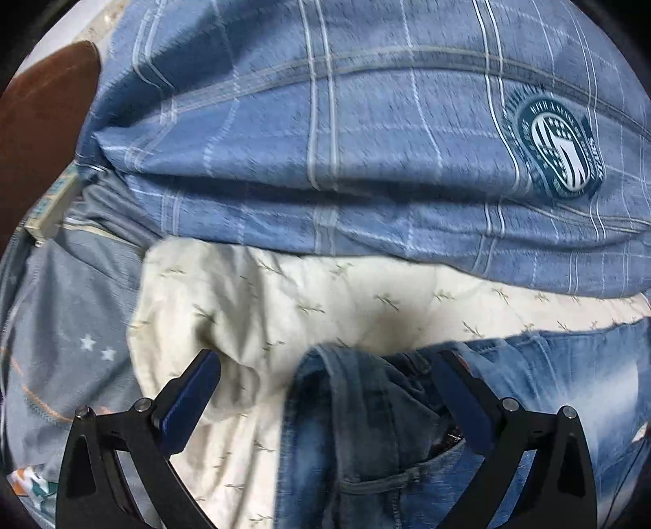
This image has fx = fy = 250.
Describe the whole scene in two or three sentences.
A pile of clothes and fabrics fills the view, including a blue checked cloth with a round dark patch, a cream patterned fabric, blue denim and a grey-blue piece with small stars. Two black gripper fingers with dark blue pads reach in from the bottom edge. Something brown is partly visible at the upper left.

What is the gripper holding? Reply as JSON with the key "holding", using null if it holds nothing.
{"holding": null}

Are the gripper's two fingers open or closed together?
The fingers are open, with a wide gap between them.

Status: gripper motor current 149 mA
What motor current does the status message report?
The reported gripper motor current is 149 mA.

Does the gap between the lens and point 201,310 exceed 3 in? Yes or no?
yes

